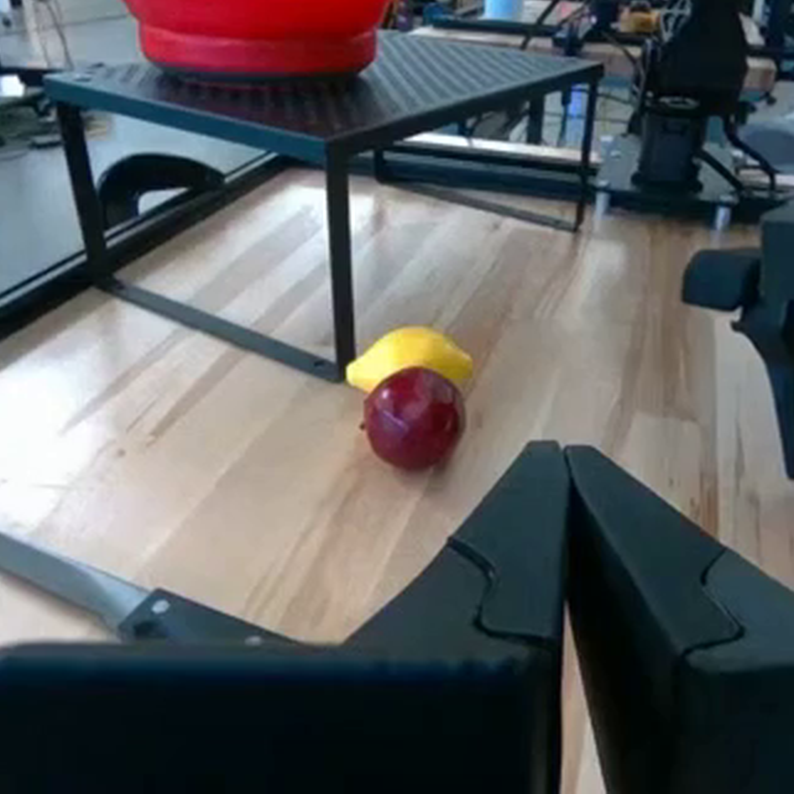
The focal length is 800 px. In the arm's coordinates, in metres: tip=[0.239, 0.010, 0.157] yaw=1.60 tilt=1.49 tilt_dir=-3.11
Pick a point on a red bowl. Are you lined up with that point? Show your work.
Red bowl: pixel (260, 1)
Going straight down, the gripper lands: below the image
Gap right in the image ≈ -0.135 m
Gap up in the image ≈ 0.364 m
Image right, in the arm's axes = (cos(yaw), sin(yaw)) = (cos(1.60), sin(1.60)) = (-0.029, 1.000)
Image up, in the arm's axes = (-sin(yaw), cos(yaw)) = (-1.000, -0.029)
Move = gap right · image right + gap up · image up = -0.135 · (-0.029, 1.000) + 0.364 · (-1.000, -0.029) = (-0.360, -0.146) m
Target = tip + move = (0.239, 0.010) + (-0.360, -0.146) = (-0.121, -0.136) m
Length of the move = √((-0.360)² + (-0.146)²) = 0.388 m
Lined up (within 0.02 m)? 0.388 ≥ 0.02, so no
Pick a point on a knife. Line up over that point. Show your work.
Knife: pixel (144, 612)
Going straight down, the gripper lands: below the image
Gap right in the image ≈ -0.122 m
Gap up in the image ≈ 0.128 m
Image right, in the arm's axes = (cos(yaw), sin(yaw)) = (cos(1.60), sin(1.60)) = (-0.029, 1.000)
Image up, in the arm's axes = (-sin(yaw), cos(yaw)) = (-1.000, -0.029)
Move = gap right · image right + gap up · image up = -0.122 · (-0.029, 1.000) + 0.128 · (-1.000, -0.029) = (-0.124, -0.126) m
Target = tip + move = (0.239, 0.010) + (-0.124, -0.126) = (0.115, -0.116) m
Length of the move = √((-0.124)² + (-0.126)²) = 0.177 m
Lined up to begin with (within 0.02 m)? 0.177 ≥ 0.02, so no
